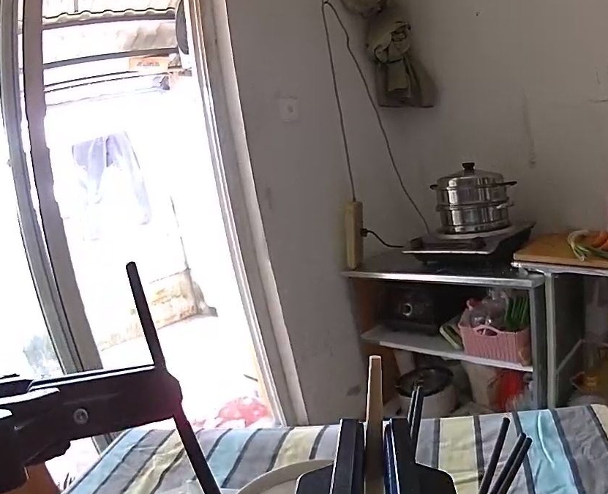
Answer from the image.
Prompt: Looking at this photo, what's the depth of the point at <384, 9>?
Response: 167.5 cm.

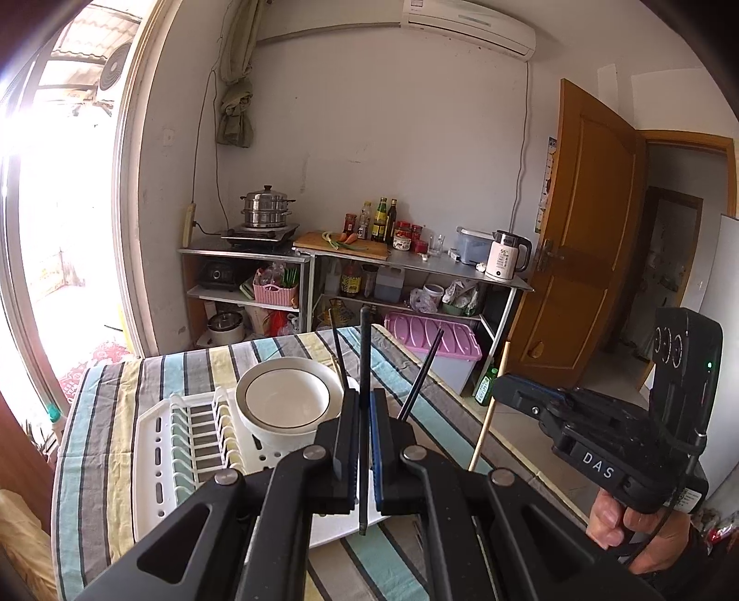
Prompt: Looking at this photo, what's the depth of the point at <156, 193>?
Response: 93.3 cm.

